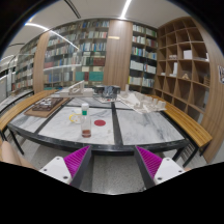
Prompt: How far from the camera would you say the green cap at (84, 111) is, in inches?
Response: roughly 18.3 inches

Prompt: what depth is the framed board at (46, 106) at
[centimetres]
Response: roughly 78.0 centimetres

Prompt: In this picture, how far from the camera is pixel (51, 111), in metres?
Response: roughly 0.759 metres

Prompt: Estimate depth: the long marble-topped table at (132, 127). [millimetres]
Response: roughly 687 millimetres

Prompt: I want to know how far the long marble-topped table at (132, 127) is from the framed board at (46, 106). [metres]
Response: roughly 0.887 metres

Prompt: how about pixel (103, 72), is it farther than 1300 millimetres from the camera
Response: yep

